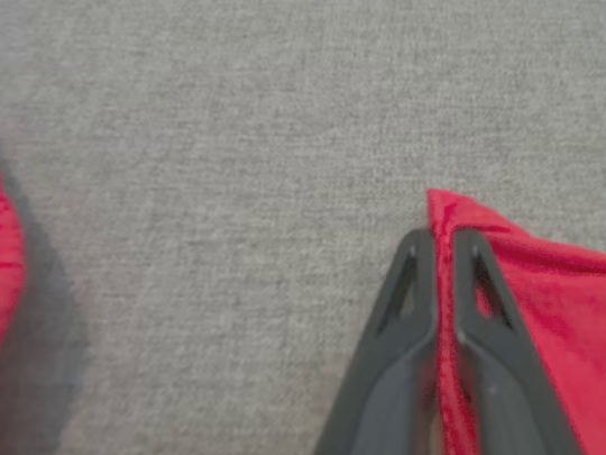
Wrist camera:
please estimate depth for the point at (433, 18) 145 millimeters
depth from camera for the point at (421, 283) 86 millimeters
Out of the point at (92, 187) and the point at (51, 375), which one is the farther away? the point at (92, 187)
